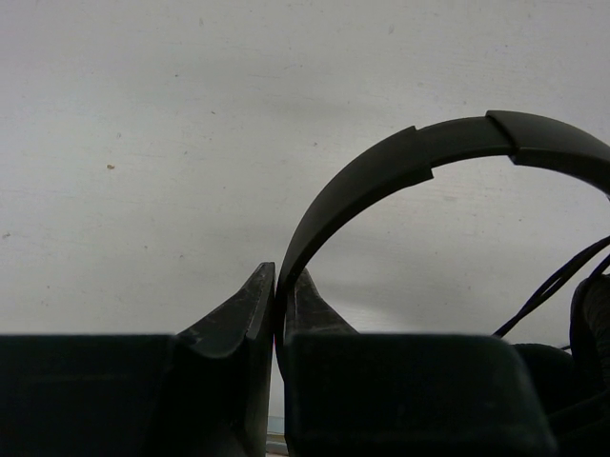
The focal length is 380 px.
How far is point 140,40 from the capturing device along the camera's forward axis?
0.336 metres

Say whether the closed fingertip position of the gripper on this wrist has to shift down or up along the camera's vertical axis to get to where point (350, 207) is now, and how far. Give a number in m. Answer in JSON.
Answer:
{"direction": "up", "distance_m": 0.023}

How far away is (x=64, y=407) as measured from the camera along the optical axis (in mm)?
30

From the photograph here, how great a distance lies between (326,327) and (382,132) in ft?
0.890

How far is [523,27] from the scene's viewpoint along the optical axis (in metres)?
0.315

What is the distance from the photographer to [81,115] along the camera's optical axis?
0.340m

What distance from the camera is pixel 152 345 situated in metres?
0.034

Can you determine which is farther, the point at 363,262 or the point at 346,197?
the point at 363,262

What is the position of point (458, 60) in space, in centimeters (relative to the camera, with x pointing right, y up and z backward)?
(13.9, 14.8, -31.9)

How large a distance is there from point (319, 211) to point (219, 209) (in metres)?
0.239

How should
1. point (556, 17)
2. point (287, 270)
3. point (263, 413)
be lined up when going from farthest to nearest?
point (556, 17), point (287, 270), point (263, 413)

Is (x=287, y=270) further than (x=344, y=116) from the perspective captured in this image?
No

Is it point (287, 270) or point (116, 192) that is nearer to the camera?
point (287, 270)

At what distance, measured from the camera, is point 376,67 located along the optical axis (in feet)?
1.061

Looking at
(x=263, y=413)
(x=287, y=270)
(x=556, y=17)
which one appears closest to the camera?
(x=263, y=413)

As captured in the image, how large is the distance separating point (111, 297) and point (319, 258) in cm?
19.4

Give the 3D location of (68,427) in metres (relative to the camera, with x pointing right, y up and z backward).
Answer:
(-0.018, -0.015, -0.029)

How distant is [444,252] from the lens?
322 millimetres

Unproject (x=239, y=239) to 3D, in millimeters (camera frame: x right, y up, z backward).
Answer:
(-52, -6, -333)

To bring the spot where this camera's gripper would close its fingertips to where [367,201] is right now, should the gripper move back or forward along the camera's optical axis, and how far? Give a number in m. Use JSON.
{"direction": "back", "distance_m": 0.056}

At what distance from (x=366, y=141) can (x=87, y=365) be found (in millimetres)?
316

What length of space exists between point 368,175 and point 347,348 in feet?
0.230

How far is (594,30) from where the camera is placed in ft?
1.022

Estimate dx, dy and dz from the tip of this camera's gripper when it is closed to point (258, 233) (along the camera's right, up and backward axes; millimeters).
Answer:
(-29, 15, -182)

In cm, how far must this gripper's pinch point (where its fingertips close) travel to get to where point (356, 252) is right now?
18.6

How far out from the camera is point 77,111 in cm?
34.0

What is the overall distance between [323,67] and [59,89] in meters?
0.243
